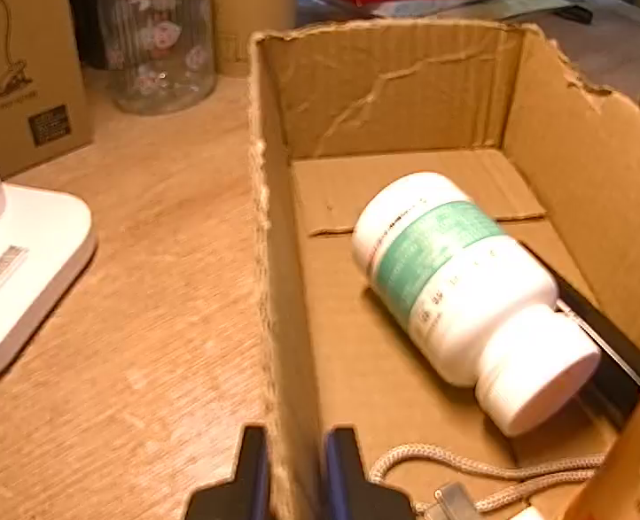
(1) Compare the depth of the surface at x=415, y=106 and the white pill bottle at x=464, y=291. Which is farther?
Solution: surface at x=415, y=106
(2) the surface at x=514, y=468 vs the surface at x=202, y=283, which is further away
Solution: surface at x=202, y=283
(3) Checking: how far is the surface at x=625, y=21 from my camera right now in inches? Number only.
Solution: 19.8
